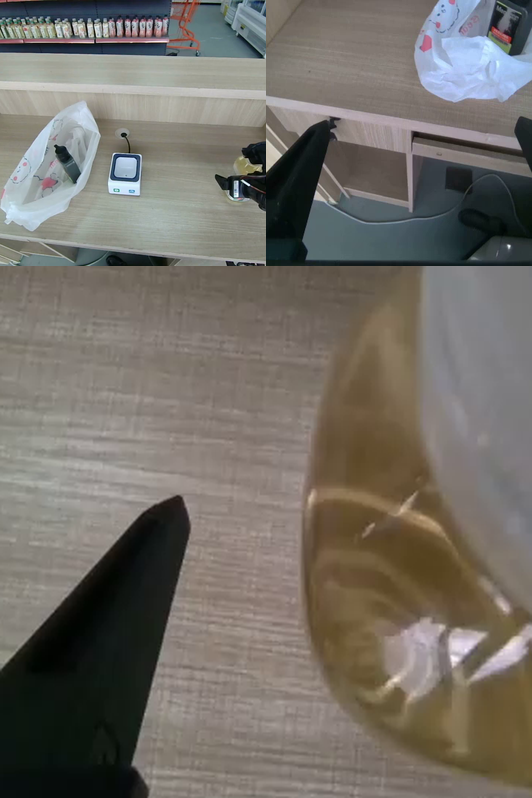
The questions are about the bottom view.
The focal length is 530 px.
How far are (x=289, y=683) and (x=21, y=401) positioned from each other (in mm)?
148

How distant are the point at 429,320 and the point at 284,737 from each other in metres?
0.168

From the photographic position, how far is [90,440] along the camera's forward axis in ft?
0.695

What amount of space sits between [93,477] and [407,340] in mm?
131

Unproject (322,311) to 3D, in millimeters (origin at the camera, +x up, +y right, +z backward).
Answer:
(88, 23, -211)

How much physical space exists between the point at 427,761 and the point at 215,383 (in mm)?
161

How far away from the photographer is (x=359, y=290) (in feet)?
0.691

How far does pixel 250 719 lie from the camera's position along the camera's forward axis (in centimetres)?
19.0

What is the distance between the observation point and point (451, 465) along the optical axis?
0.190 m

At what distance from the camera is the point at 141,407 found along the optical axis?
0.212m

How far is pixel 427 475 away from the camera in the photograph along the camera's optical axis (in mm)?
190

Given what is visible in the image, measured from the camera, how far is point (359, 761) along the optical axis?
183 mm

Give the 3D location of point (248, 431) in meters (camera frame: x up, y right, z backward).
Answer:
(0.038, -0.006, -0.206)

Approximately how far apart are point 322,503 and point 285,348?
0.066 m

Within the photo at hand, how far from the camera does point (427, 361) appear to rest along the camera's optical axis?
198 millimetres

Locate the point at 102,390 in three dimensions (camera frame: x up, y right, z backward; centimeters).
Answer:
(5.5, -6.2, -21.5)

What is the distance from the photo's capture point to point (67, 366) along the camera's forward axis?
21.8cm

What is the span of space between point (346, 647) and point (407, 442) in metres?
0.079
